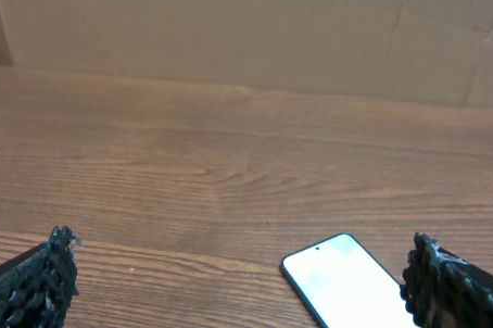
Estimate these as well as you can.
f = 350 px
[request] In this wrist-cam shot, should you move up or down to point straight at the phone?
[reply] Down.
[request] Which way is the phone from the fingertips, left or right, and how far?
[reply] Right 0.079 meters.
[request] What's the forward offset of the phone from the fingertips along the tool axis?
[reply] 0.120 meters.
